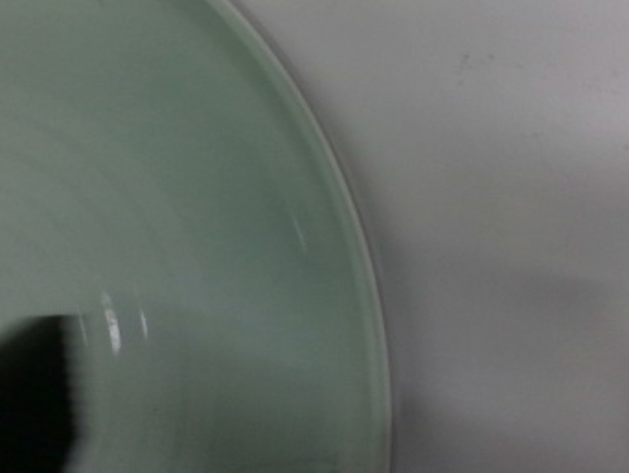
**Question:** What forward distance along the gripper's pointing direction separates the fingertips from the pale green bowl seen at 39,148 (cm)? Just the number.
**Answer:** 5.0

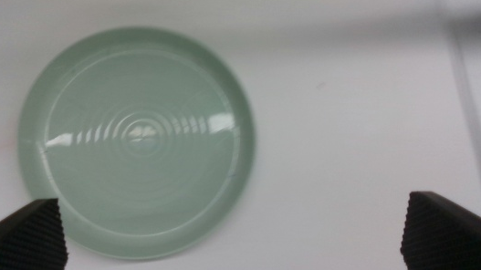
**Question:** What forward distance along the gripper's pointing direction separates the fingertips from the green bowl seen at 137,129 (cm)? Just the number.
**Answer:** 20.6

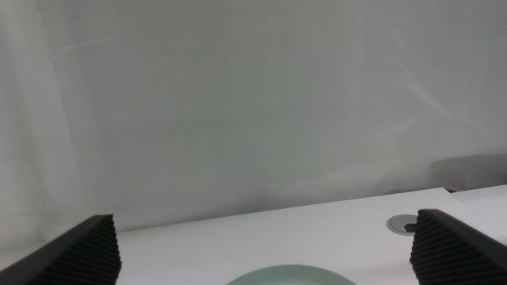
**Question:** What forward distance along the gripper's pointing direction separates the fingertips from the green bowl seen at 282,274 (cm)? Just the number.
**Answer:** 24.3

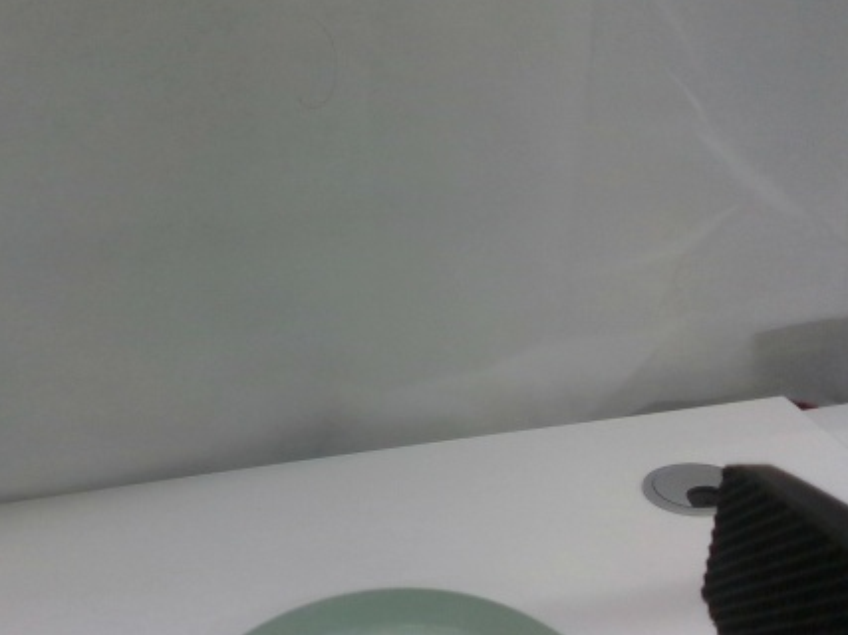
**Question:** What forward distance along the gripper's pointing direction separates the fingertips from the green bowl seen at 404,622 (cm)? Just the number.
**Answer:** 24.0

